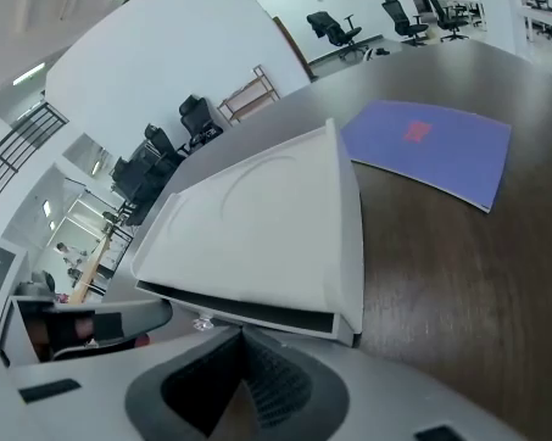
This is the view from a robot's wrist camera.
Q1. Straight-line distance, the spot at (291, 162) to the spot at (237, 212), in mm? Reply in plain English.
A1. Straight-line distance, the spot at (291, 162) to the spot at (237, 212): 59 mm.

Q2. What depth does the camera see the spot at (244, 191) at, in mm? Use a full sentence.
A2. As far as I can tell, the spot at (244, 191) is 158 mm from the camera.

Q3. Please tell me the depth of the spot at (237, 212) as seen from the camera. [mm] Use a full sentence.
A3. The spot at (237, 212) has a depth from the camera of 147 mm.

